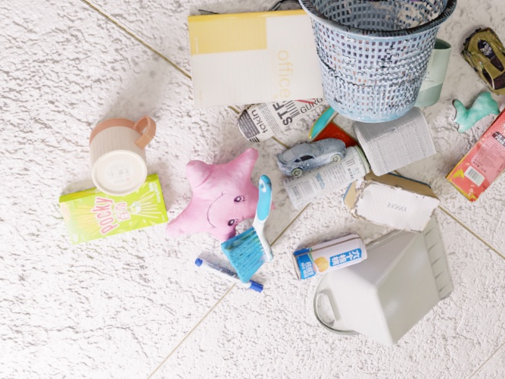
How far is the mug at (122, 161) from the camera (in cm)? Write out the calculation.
Endpoints: (121, 118), (121, 195)
Actual span ~ 11.7 cm
Span in the image = 195 - 118 = 77 px
Focal length ~ 690 px
Distance from the camera = focal length * actual span / span in the image = 690 * 11.7 / 77 = 104.8 cm
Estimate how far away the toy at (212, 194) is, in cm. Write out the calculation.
Endpoints: (168, 233), (257, 150)
Actual span ~ 20.2 cm
Span in the image = sqrt((257 - 168)**2 + (233 - 150)**2) = 122 px
Distance from the camera = focal length * actual span / span in the image = 690 * 20.2 / 122 = 114.2 cm
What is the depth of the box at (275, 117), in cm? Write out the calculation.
Endpoints: (239, 115), (322, 104)
Actual span ~ 13.6 cm
Span in the image = sqrt((322 - 239)**2 + (115 - 104)**2) = 84 px
Distance from the camera = focal length * actual span / span in the image = 690 * 13.6 / 84 = 111.7 cm
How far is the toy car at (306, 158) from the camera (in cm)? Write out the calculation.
Endpoints: (279, 168), (343, 142)
Actual span ~ 11.8 cm
Span in the image = sqrt((343 - 279)**2 + (168 - 142)**2) = 69 px
Distance from the camera = focal length * actual span / span in the image = 690 * 11.8 / 69 = 118.0 cm
